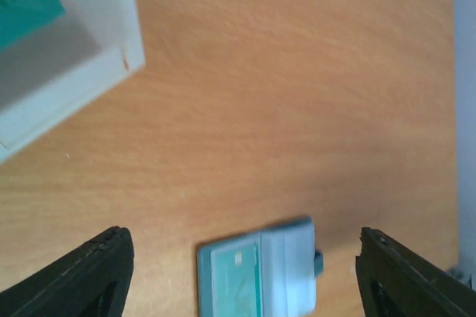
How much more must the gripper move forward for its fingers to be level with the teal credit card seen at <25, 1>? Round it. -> 15 centimetres
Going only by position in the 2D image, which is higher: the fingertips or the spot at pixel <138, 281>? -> the fingertips
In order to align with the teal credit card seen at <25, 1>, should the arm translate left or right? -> left
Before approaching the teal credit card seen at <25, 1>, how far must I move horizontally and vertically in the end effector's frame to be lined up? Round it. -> 14 centimetres left, 6 centimetres up
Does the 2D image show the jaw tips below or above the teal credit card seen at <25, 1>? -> below
